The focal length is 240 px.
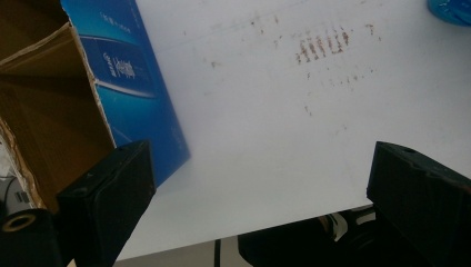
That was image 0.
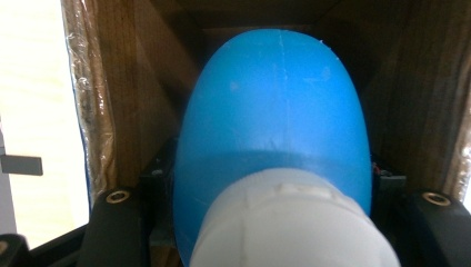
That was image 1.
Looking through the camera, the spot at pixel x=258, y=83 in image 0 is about 338 millimetres away.
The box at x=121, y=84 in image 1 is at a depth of 75 millimetres.
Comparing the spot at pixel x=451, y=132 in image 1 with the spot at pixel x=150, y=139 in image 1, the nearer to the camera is the spot at pixel x=451, y=132 in image 1.
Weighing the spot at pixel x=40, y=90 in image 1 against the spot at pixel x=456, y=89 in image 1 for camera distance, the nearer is the spot at pixel x=456, y=89 in image 1.
